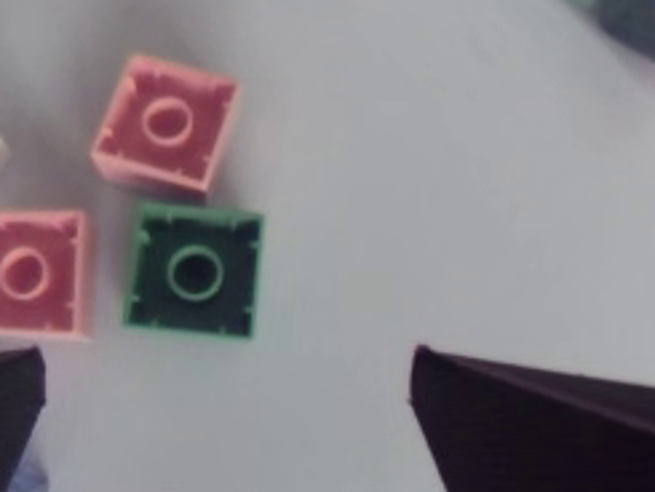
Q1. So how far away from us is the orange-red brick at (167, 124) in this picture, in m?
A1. Somewhere near 0.154 m.

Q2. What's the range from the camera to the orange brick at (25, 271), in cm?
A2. The orange brick at (25, 271) sits about 14.0 cm away.

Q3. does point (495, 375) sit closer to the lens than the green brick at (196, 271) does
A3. Yes.

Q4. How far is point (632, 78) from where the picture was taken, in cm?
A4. It's roughly 20.6 cm from the lens.

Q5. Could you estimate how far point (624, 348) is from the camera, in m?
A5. The depth is 0.180 m.

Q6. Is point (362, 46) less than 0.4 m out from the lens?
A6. Yes.

